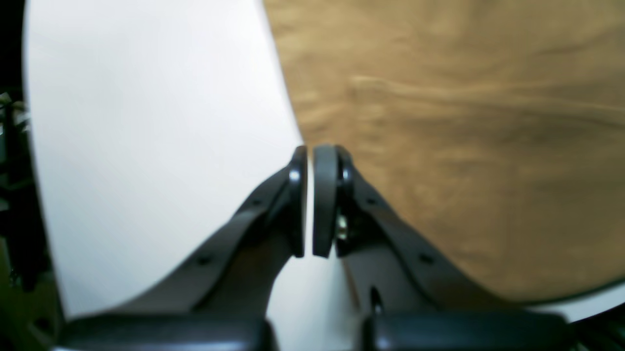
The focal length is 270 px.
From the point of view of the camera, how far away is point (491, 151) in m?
0.172

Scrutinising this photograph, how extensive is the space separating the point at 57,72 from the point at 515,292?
0.438 m

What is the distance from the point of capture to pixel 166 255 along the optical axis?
0.759 feet

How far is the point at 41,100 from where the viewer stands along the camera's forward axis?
267mm

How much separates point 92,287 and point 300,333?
214 millimetres

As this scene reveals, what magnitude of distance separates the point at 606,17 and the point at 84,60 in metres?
0.405

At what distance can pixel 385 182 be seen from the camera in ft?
0.609

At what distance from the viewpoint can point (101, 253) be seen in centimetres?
25.1

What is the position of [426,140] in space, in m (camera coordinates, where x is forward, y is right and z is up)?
(0.181, 0.074, 0.026)

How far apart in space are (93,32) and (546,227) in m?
0.401

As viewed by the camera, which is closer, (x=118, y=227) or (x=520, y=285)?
(x=520, y=285)

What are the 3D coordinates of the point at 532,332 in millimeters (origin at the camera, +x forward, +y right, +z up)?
(37, 31, -22)

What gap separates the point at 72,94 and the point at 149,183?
4.99 inches

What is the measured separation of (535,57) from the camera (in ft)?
0.546

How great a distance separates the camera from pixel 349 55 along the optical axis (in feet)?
0.632

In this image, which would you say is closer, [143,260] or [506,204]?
[506,204]

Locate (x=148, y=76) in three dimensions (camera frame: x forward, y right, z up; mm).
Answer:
(230, -147, 89)

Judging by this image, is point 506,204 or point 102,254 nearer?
point 506,204

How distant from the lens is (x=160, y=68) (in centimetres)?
22.7

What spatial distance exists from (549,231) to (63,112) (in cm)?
41.9

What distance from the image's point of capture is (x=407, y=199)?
182 millimetres
